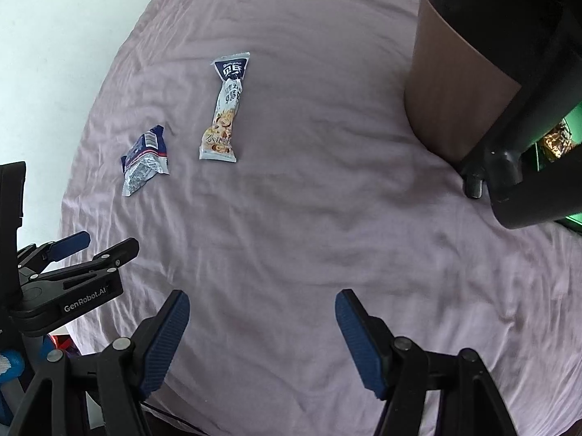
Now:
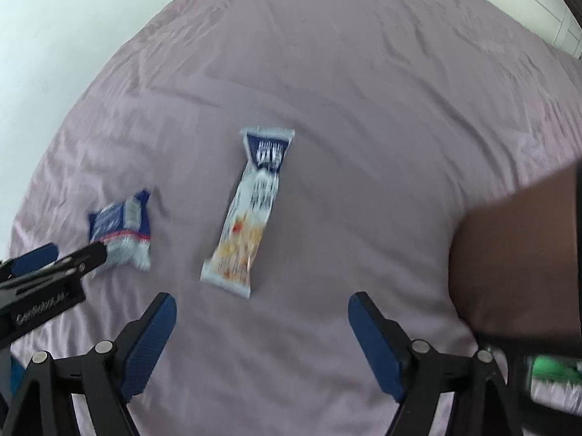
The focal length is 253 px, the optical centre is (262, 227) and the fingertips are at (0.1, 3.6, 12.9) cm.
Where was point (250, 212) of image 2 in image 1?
[225, 106]
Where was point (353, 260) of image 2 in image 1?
[308, 116]
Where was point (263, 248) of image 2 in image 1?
[239, 127]
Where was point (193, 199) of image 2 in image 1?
[191, 119]
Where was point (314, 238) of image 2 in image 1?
[274, 110]
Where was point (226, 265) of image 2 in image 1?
[212, 139]
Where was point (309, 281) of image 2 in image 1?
[275, 137]
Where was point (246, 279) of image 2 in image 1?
[229, 147]
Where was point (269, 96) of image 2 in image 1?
[231, 39]
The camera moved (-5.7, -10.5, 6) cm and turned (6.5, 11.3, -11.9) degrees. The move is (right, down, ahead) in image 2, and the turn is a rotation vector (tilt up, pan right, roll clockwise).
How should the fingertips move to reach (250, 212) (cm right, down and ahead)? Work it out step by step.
In image 1: (225, 106)
Lens distortion: too large to triangulate
Depth by eye ~ 20.2 cm
Right of the camera = (x - centre x) * depth / focal length = (250 - 262) * 20.2 / 253 = -1.0 cm
Down from the camera = (y - centre y) * depth / focal length = (212 - 227) * 20.2 / 253 = -1.2 cm
From the fingertips = (right, down, depth) - fingertips = (-1.0, -1.2, 20.2) - (0.1, 3.6, 12.9) = (-1.1, -4.8, 7.3) cm
Between the fingers? no
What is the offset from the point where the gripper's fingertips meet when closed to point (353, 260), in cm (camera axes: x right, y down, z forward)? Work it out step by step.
In image 1: (308, 116)
Lens distortion: too large to triangulate
Depth by eye ~ 19.1 cm
Right of the camera ~ 7.3 cm
Down from the camera ~ 2.7 cm
From the fingertips = (right, down, depth) - fingertips = (7.3, 2.7, 19.1) - (0.1, 3.6, 12.9) = (7.2, -0.9, 6.2) cm
Between the fingers? no
